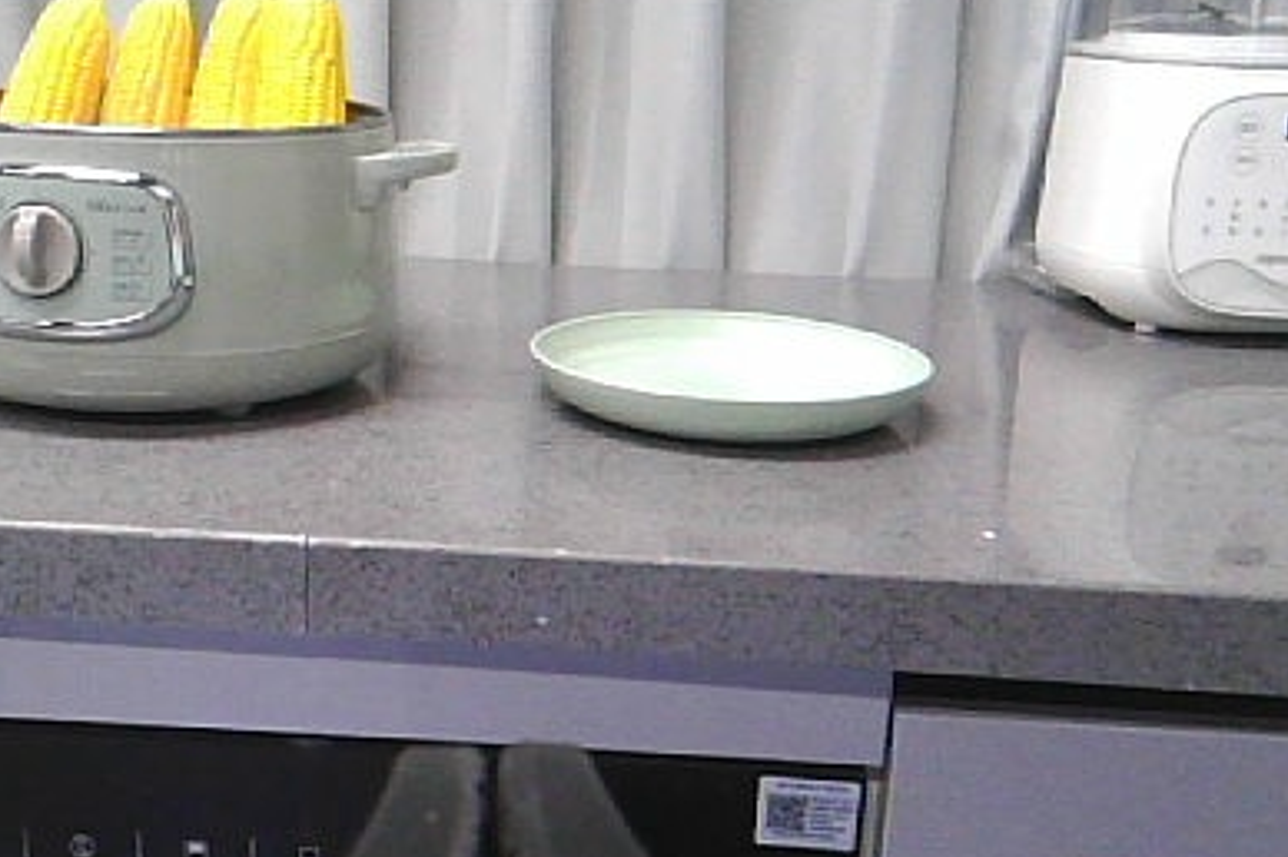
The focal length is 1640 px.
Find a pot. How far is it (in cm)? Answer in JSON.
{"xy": [81, 267], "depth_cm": 70.8}
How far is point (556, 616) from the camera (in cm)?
62.3
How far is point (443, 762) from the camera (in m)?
0.11
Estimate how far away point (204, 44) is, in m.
0.92
